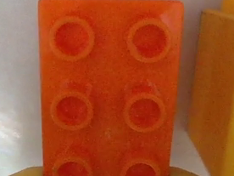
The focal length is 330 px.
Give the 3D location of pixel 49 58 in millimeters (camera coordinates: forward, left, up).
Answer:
(73, 15, 7)

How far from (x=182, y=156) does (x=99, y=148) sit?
0.123 ft

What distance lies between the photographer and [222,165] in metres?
0.074

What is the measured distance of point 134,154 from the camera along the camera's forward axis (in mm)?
79

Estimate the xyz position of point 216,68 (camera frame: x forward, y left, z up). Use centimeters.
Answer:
(8.0, -2.3, 0.5)

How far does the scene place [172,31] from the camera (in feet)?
0.236

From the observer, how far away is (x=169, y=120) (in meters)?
0.078

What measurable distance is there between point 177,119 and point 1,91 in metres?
0.054

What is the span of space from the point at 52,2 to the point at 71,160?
36mm

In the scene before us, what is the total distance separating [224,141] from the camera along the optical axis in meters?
0.073

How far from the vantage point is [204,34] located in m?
0.091

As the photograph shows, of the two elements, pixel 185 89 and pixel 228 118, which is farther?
pixel 185 89

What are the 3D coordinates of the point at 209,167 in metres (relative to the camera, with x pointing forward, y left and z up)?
(0.082, -0.022, -0.019)

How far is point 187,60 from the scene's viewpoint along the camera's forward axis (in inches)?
3.86

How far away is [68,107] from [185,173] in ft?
0.122

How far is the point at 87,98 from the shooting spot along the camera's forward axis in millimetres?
73

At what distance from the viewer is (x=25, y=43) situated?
9.5cm

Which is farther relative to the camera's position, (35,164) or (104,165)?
(35,164)
